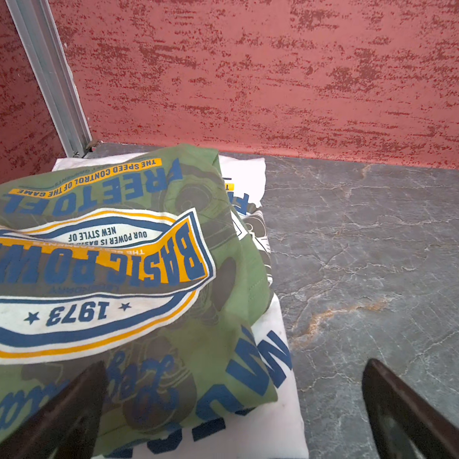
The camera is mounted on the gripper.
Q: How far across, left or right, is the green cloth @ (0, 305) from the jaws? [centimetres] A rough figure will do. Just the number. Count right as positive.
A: -13
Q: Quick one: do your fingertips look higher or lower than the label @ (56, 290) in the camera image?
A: lower
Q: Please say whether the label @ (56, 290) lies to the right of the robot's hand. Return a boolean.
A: false
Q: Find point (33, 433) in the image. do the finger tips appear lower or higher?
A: higher
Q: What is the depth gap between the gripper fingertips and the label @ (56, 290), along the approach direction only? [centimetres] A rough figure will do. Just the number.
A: 7
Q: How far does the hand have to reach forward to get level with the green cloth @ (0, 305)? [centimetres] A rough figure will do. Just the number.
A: 5
